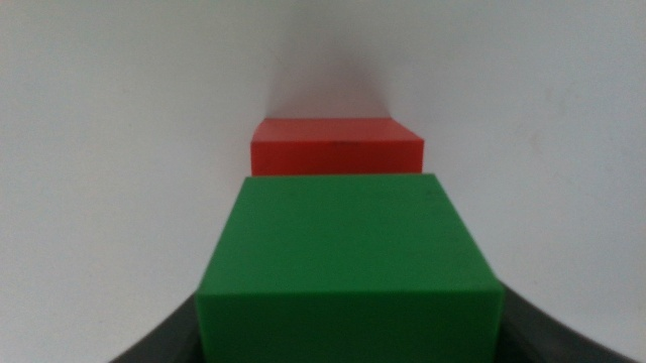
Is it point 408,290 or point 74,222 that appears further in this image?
point 74,222

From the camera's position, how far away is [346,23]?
16.5 centimetres

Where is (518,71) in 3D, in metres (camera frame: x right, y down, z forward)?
(0.071, -0.042, 0.171)

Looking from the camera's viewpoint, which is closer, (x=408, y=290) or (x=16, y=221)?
(x=408, y=290)

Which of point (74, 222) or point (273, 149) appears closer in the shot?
point (273, 149)

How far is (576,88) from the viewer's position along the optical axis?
0.17 meters

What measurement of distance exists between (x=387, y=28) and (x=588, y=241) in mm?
120

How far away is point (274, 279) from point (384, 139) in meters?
0.07

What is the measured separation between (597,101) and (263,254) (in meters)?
0.15

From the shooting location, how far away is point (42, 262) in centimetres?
18.5

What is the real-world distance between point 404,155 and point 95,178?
0.392 feet

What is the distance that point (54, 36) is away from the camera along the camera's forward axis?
16.3cm

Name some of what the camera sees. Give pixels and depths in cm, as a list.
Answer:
- green cube [347,267]: 8.5 cm
- red cube [338,148]: 13.3 cm

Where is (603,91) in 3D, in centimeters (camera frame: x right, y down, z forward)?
(10.4, -3.5, 17.4)

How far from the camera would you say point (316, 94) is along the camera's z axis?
17.1cm

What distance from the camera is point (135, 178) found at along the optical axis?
0.18 metres

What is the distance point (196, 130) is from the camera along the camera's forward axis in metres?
0.17

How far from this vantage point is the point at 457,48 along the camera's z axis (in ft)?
0.55
